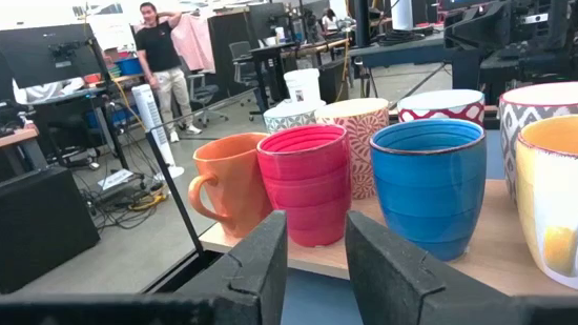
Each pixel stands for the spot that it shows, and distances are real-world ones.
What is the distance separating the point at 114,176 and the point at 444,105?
3476 mm

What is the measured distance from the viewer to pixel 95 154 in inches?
148.94

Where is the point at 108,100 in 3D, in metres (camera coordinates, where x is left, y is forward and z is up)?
(1.718, 3.211, 0.590)

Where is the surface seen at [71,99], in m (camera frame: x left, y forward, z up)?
(1.849, 2.859, 0.537)

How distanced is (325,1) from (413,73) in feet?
5.741

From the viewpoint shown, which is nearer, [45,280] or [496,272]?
[496,272]

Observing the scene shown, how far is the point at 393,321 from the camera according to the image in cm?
7.1

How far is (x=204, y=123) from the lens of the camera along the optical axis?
4.987 m

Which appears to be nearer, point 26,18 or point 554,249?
point 554,249

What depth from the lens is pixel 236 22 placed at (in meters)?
4.677

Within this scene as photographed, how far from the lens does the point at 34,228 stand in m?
2.112

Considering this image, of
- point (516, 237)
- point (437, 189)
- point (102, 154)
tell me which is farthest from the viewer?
point (102, 154)

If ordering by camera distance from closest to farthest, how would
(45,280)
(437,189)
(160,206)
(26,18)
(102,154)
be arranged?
1. (437,189)
2. (45,280)
3. (160,206)
4. (102,154)
5. (26,18)

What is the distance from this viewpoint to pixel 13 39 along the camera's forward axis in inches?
97.11

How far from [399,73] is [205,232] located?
4.004 m

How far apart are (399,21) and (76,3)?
17.380 ft

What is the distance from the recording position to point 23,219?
206.9 cm

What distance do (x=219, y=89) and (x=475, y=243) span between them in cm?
475.8

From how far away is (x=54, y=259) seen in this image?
219.6 cm

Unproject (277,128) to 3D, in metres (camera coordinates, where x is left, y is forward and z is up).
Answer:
(0.014, 0.432, 0.042)

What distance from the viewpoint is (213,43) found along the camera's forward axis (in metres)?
4.572

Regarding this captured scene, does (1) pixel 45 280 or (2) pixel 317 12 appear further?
(2) pixel 317 12

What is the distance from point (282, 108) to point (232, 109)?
4987mm
